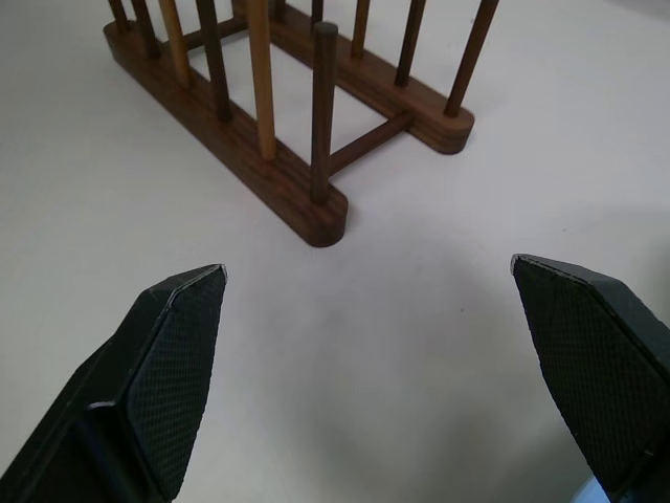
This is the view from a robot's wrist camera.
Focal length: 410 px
How far apart, point to point, are the spot at 411,386 and the spot at 318,303?
A: 2.5 cm
B: 5.2 cm

B

How far apart, point to point, are the spot at 338,363 and the spot at 98,72?
A: 17.4 cm
B: 26.4 cm

B

How far apart, point to point, are the spot at 482,24 and the spot at 385,406?
A: 12.6 cm
B: 18.1 cm
C: 26.0 cm

B

Is the spot at 300,215 at less than 40 cm from the camera?
A: No
B: Yes

B

Give the depth of the spot at 338,363 relative to the camera.
A: 8.2 cm
B: 68.0 cm
C: 16.6 cm
D: 33.6 cm

C

